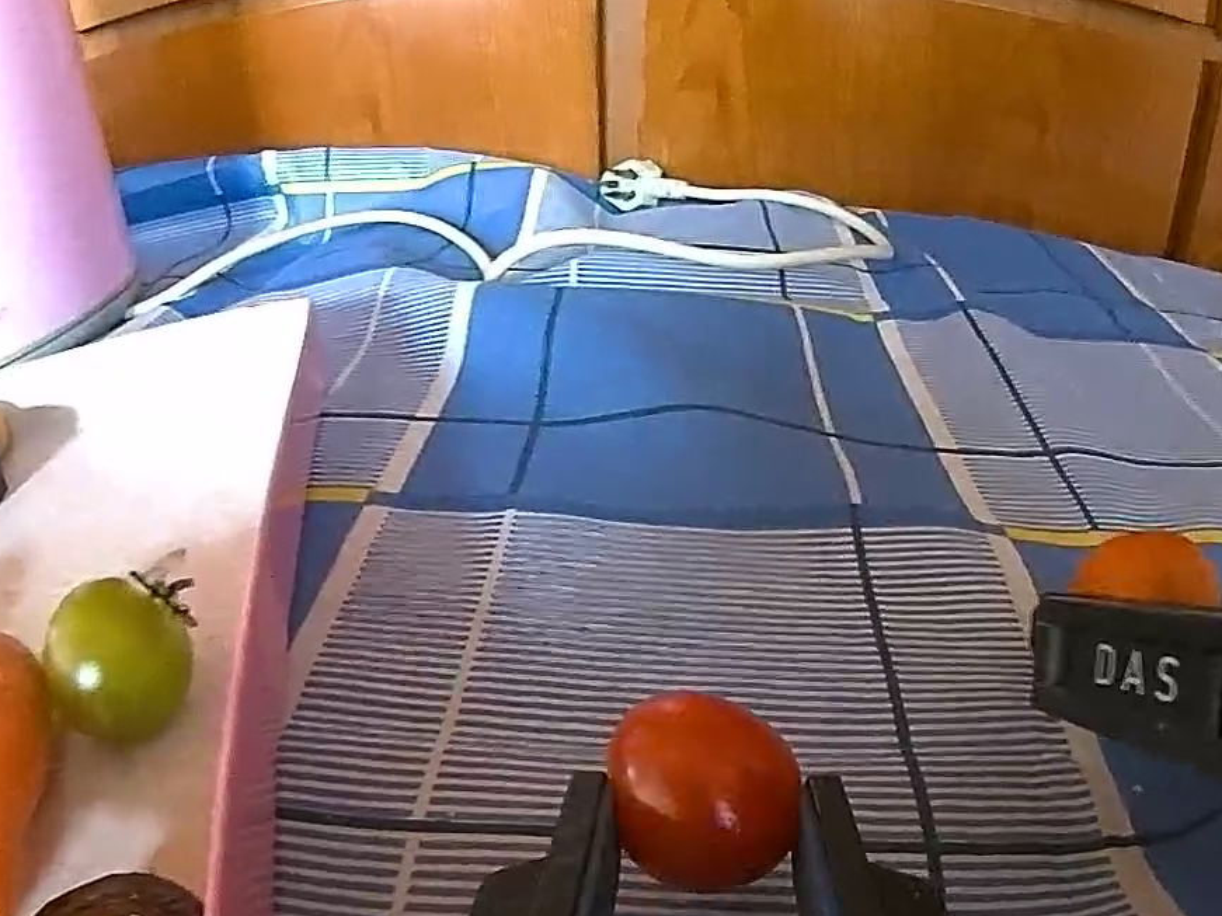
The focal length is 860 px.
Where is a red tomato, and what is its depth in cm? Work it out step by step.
Location: (703, 789)
Endpoints: (689, 692), (725, 893)
Span in the image = √((725 − 689)² + (893 − 692)²) = 204 px
Real span ≈ 2.9 cm
Distance = focal length × real span ÷ span in the image = 860 × 2.9 ÷ 204 = 12.2 cm
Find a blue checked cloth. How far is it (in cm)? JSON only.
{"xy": [710, 466], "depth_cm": 25.3}
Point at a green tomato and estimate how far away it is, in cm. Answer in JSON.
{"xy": [117, 659], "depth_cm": 13.7}
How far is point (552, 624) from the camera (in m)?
0.195
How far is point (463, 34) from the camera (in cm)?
41.7
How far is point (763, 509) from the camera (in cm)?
23.8
